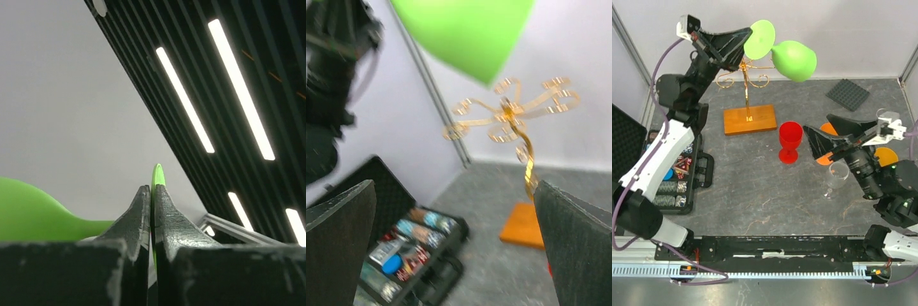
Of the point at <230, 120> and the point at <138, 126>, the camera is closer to the point at <138, 126>.
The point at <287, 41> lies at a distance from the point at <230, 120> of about 83 cm.
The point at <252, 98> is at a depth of 202 cm.
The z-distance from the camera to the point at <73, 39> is 76 cm.
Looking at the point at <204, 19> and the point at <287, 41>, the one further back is the point at <204, 19>.
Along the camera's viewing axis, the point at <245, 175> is 262 cm out.
